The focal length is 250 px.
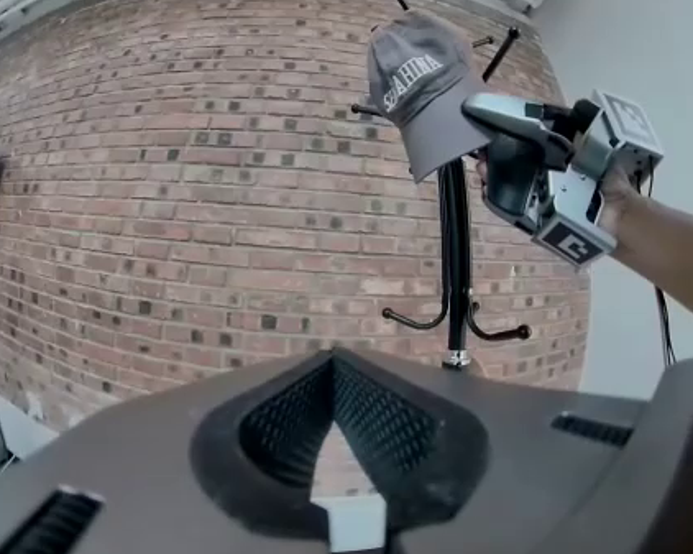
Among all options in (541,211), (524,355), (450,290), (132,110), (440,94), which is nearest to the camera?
(541,211)

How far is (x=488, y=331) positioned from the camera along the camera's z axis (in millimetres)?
812

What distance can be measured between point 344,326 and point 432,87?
62.8cm

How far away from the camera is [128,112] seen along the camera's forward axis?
56.5 centimetres

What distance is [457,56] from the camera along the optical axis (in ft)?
0.63

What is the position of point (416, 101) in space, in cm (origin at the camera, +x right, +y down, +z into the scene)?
(8.0, -19.1, 22.5)

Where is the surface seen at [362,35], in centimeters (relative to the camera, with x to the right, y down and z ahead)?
(7.3, -92.2, 67.9)

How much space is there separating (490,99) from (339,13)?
1.02 metres

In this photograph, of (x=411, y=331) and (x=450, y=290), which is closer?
(x=450, y=290)

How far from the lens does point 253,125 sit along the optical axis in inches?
25.46

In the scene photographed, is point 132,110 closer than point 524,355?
Yes

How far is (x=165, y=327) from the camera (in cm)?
64.5

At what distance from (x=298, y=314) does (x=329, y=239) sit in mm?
234

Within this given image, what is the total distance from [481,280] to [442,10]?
4.143 feet

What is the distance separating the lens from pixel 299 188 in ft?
2.24

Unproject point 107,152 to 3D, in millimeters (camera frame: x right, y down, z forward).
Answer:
(-824, -389, 566)

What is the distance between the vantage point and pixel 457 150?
214 millimetres

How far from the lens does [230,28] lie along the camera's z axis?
23.43 inches

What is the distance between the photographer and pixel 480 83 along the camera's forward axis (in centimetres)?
19.8

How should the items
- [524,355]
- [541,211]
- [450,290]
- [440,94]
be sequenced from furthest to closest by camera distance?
[524,355] → [450,290] → [440,94] → [541,211]

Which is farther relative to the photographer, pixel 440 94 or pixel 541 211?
pixel 440 94

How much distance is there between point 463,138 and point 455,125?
0.02m

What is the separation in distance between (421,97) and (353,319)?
0.60 meters
